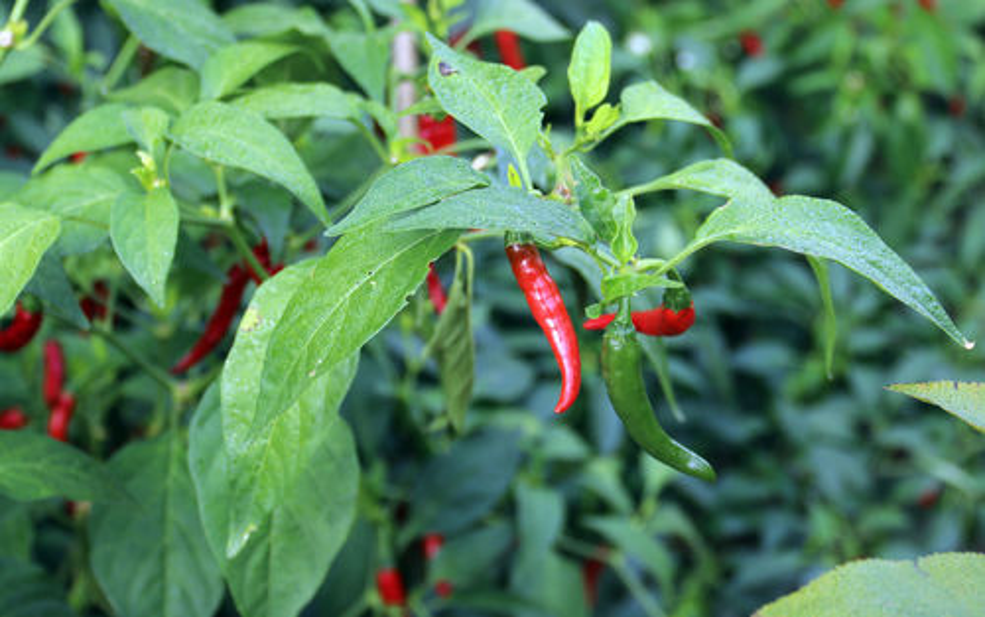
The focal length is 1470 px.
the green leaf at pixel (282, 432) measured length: 3.8 inches
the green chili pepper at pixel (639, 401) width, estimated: 0.4 inches
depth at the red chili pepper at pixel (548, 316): 19.3 inches
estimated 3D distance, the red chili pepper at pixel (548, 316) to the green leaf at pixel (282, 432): 3.8 inches
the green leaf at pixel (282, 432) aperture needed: 1.4 inches
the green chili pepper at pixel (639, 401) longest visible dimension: 2.3 inches
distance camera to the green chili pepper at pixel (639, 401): 18.7 inches
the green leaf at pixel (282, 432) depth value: 19.3 inches
